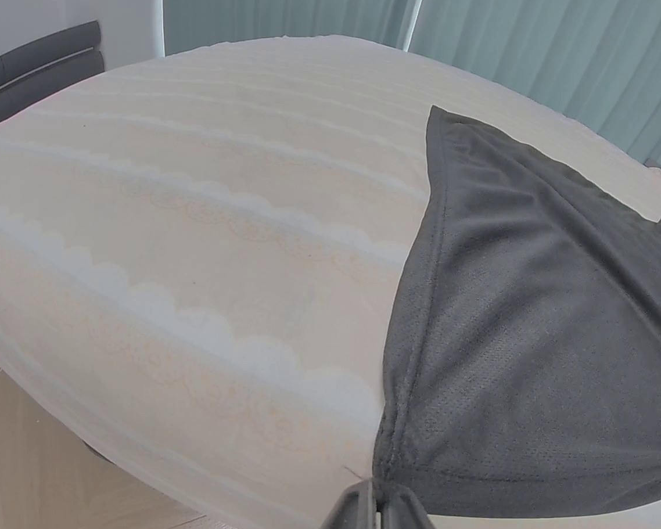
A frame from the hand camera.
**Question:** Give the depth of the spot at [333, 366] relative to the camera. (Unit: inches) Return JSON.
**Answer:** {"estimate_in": 4.2}

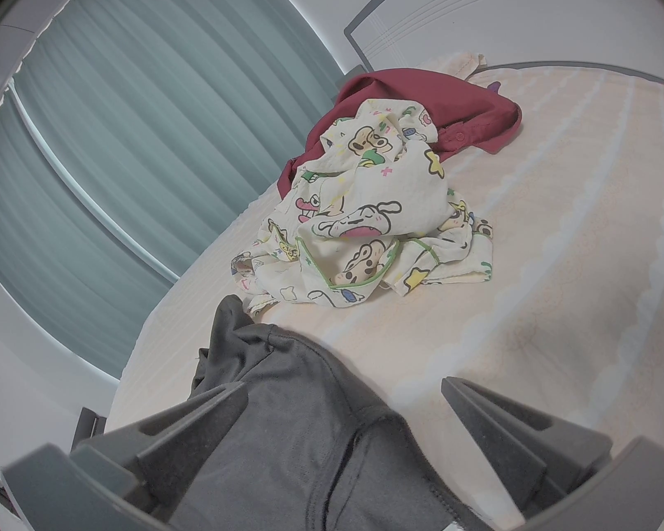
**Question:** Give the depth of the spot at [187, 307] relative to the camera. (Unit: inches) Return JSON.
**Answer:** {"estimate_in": 21.8}

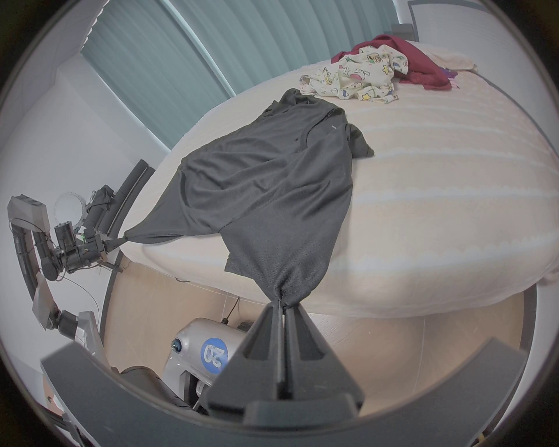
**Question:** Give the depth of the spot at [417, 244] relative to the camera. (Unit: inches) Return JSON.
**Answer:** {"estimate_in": 4.6}

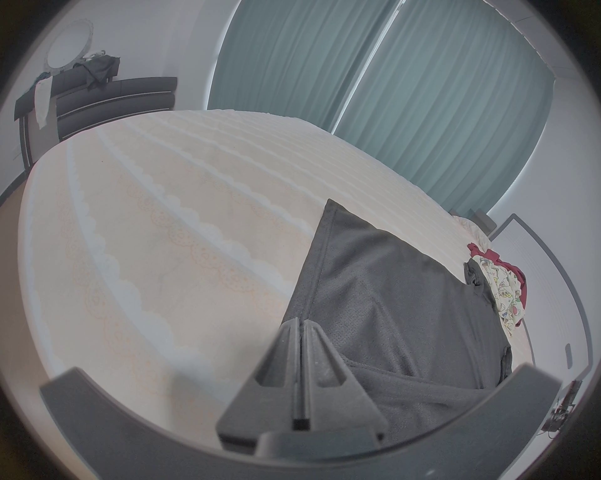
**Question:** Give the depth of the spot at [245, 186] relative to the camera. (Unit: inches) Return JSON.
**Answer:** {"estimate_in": 7.5}

